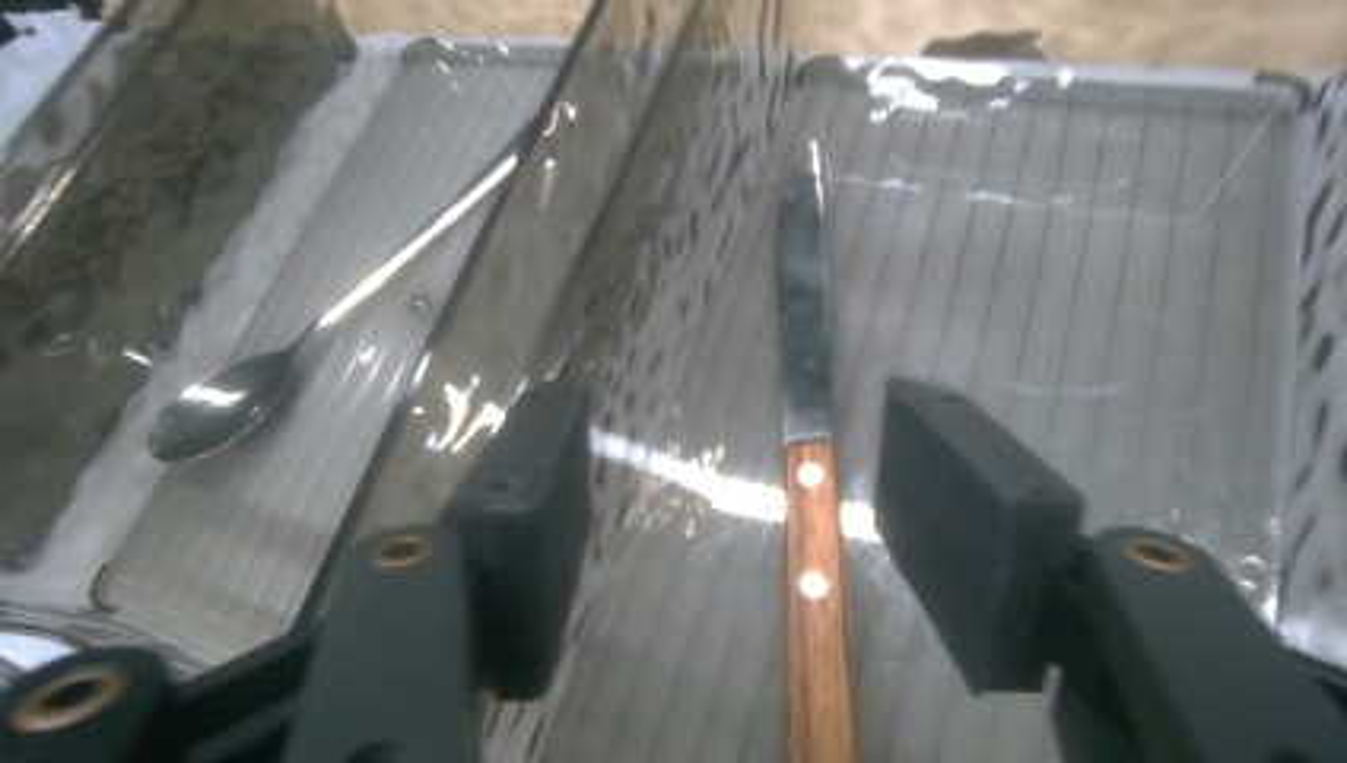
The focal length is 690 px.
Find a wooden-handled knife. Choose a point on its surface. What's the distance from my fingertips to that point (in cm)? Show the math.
Where the fingertips would meet: at (727, 422), depth ≈ 11.2 cm
Wooden-handled knife: at (811, 443), depth ≈ 18.3 cm
Ahead = object depth - fingertip depth = 18.3 - 11.2 = 7.1 cm
Right of the fingertips ≈ 2.8 cm
Down from the fingertips ≈ 1.0 cm
Total distance = √(ahead² + right² + down²) = √(7.1² + 2.8² + 1.0²) = 7.7 cm
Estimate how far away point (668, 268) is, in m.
0.183
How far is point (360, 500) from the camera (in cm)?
13.1
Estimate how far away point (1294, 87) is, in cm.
19.6
